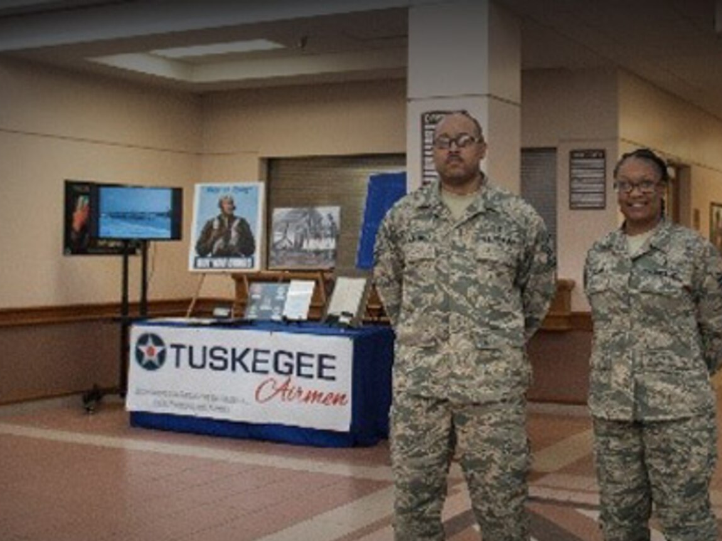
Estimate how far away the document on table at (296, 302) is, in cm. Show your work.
Opposite edges: (303, 280), (293, 320)
Actual size ≈ 30.7 cm
Size in the image = √((303 − 293)² + (320 − 280)²) = 41 px
Focal length ≈ 1110 px
Distance from the camera = focal length × actual size ÷ size in the image = 1110 × 30.7 ÷ 41 = 831.1 cm
